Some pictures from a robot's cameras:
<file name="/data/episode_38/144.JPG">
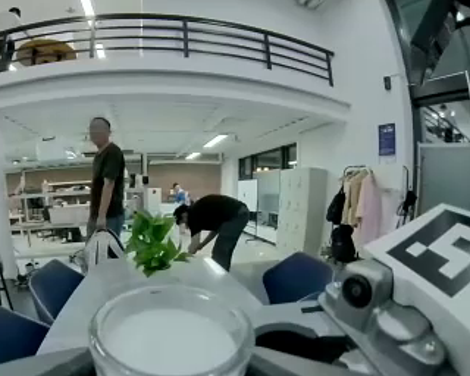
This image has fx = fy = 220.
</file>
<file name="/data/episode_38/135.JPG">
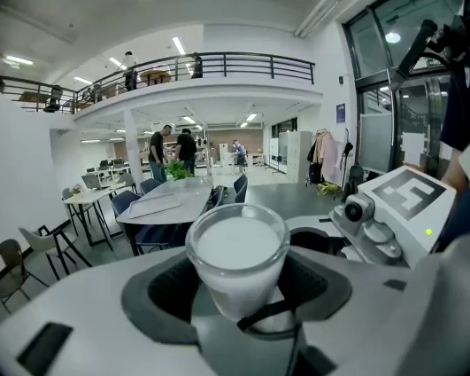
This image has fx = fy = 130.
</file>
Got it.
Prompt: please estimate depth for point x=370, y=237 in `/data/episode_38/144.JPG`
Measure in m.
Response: 3.22 m.

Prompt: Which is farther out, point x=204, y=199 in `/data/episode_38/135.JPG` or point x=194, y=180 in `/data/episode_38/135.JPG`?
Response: Point x=194, y=180 in `/data/episode_38/135.JPG`.

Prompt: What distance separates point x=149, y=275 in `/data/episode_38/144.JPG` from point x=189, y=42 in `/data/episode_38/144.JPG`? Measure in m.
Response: 3.56 m.

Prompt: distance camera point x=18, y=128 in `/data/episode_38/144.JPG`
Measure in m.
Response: 3.12 m.

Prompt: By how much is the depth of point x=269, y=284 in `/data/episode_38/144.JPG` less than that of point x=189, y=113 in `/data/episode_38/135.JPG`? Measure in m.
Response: 3.72 m.

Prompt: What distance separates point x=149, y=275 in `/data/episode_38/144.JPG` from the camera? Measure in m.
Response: 0.66 m.

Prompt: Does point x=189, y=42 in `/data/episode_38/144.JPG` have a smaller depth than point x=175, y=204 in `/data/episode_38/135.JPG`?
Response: Nope.

